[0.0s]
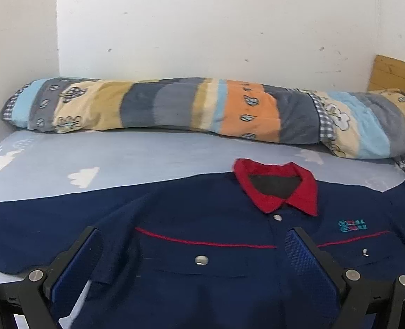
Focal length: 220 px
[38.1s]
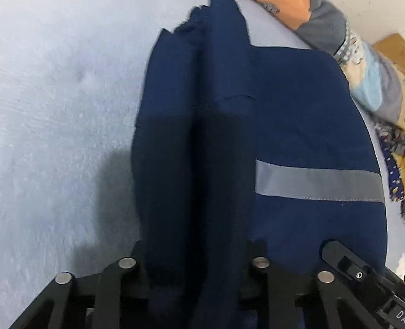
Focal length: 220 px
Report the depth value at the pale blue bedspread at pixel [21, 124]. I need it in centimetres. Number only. 10.2
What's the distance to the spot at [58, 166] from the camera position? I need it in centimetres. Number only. 10.9
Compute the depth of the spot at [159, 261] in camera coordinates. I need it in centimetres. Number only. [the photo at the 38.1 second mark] 8.7
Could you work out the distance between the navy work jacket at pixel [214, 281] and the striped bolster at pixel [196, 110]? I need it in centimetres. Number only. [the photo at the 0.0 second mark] 46.8
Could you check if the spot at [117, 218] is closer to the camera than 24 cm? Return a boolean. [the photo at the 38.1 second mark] True
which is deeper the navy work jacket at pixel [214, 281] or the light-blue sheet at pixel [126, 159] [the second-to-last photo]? light-blue sheet
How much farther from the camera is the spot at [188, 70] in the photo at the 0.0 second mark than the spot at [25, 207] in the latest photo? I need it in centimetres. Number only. 95.6
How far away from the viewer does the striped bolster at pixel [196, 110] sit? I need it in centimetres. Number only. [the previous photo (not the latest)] 60.1
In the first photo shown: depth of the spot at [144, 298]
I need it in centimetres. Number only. 21.7
